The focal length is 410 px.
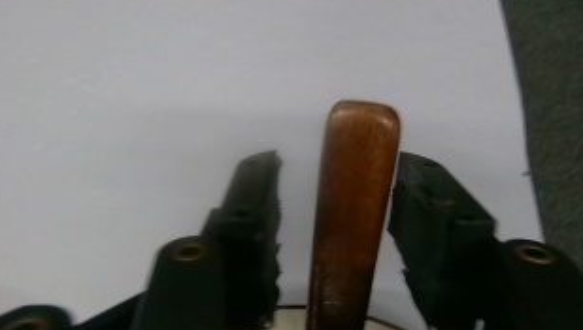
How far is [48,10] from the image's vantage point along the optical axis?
268 millimetres

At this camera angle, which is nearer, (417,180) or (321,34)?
(417,180)

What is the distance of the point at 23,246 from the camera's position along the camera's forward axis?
20.0 cm

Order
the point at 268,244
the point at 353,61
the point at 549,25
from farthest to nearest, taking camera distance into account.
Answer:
the point at 549,25, the point at 353,61, the point at 268,244

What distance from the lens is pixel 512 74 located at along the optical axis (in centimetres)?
22.8

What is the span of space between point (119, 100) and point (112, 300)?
0.111 m

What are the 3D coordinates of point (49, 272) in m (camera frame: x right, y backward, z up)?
(-0.114, -0.194, -0.051)

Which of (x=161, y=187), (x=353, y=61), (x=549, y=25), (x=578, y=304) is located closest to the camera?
(x=578, y=304)

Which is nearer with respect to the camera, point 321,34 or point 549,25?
point 321,34

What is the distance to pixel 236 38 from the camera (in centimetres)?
24.9

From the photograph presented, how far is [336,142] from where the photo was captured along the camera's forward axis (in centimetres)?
7.2

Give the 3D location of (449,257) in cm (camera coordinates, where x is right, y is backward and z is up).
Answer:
(2.9, -7.5, -1.7)

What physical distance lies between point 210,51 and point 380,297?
0.167 m

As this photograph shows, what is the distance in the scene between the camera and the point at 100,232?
0.660 ft

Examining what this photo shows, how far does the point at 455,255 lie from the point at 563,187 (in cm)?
100.3

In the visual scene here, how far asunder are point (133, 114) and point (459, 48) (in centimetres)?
19.1

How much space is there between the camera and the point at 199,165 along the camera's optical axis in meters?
0.214

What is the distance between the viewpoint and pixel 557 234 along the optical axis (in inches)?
33.73

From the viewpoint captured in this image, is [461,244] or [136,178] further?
[136,178]

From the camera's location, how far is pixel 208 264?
6.8 centimetres

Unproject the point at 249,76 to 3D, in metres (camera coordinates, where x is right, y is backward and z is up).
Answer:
(-0.024, -0.237, 0.051)

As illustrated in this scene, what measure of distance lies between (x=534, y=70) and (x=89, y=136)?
1.105m

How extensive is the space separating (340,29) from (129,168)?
14.6 centimetres
